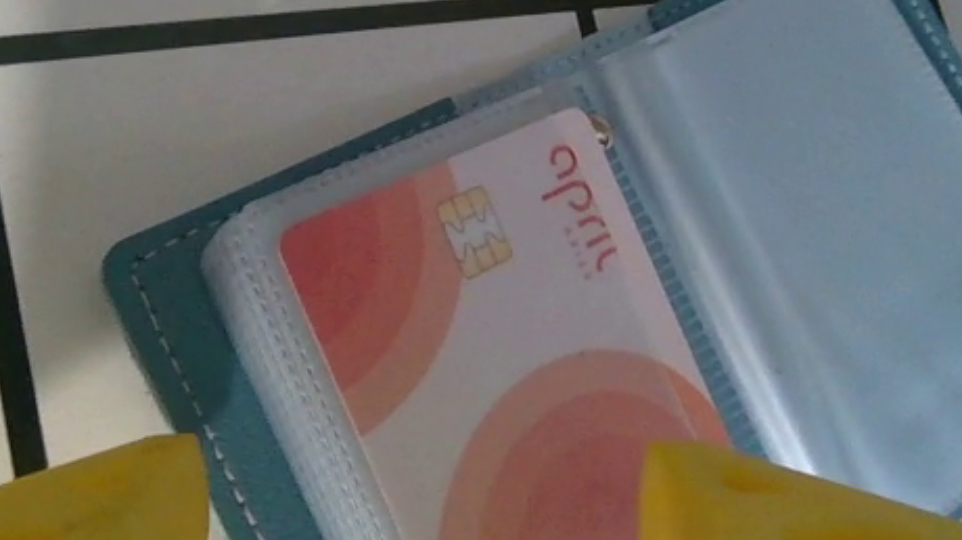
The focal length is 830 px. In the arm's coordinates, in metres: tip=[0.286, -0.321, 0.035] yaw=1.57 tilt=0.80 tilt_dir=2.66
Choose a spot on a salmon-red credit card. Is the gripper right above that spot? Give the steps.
Salmon-red credit card: at (517, 405)
Going straight down, the gripper lands at: (382, 470)
Gap right in the picture ≈ 0.019 m
Gap up in the picture ≈ 0.007 m
Picture right, in the arm's axes = (cos(yaw), sin(yaw)) = (cos(1.57), sin(1.57)) = (0.001, 1.000)
Picture up, in the arm's axes = (-sin(yaw), cos(yaw)) = (-1.000, 0.001)
Move = gap right × picture right + gap up × picture up = 0.019 × (0.001, 1.000) + 0.007 × (-1.000, 0.001) = (-0.007, 0.019) m
New position = tip + move = (0.286, -0.321) + (-0.007, 0.019) = (0.279, -0.302) m
Distance to move = √((-0.007)² + 0.019²) = 0.02025 m
Lined up (within 0.02 m)? 0.02025 ≥ 0.02, so no
